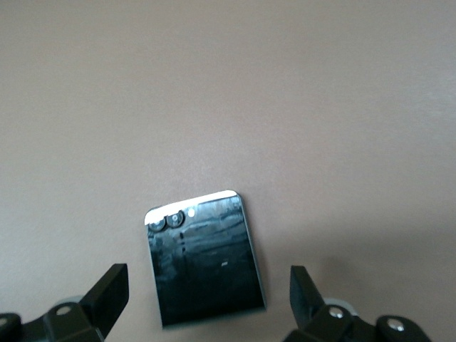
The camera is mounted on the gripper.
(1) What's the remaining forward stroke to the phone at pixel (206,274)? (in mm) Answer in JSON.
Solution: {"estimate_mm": 28}
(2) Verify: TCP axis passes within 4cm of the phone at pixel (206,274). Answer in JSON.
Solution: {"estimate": true}
